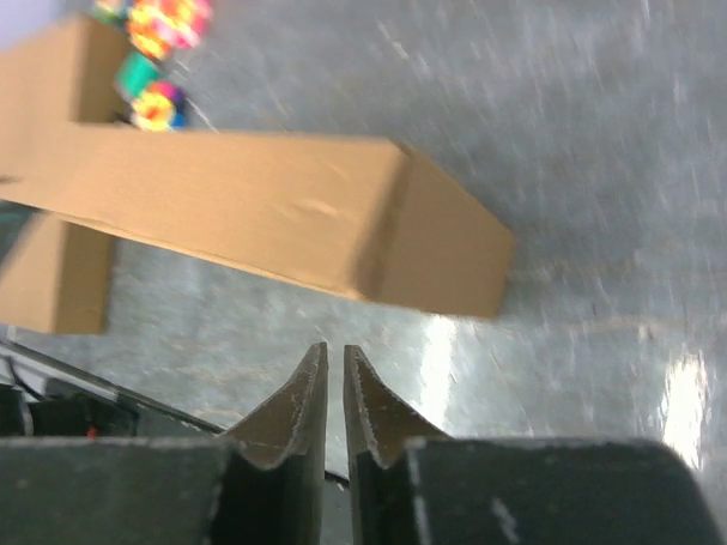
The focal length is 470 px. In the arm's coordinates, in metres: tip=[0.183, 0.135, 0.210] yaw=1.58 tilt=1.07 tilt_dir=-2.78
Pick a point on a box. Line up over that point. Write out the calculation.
Box: at (356, 218)
Where the gripper would land: (498, 343)
Offset right in the picture: about 0.000 m
Offset up in the picture: about 0.046 m
Picture right, in the arm's axes = (cos(yaw), sin(yaw)) = (cos(1.58), sin(1.58)) = (-0.009, 1.000)
Picture up, in the arm's axes = (-sin(yaw), cos(yaw)) = (-1.000, -0.009)
Move = offset right * picture right + offset up * picture up = 0.000 * (-0.009, 1.000) + 0.046 * (-1.000, -0.009) = (-0.046, 0.000) m
New position = tip + move = (0.183, 0.135) + (-0.046, 0.000) = (0.137, 0.135) m
Distance to move = sqrt((-0.046)^2 + 0.000^2) = 0.046 m
Lined up before the move (within 0.02 m)? 0.046 >= 0.02, so no
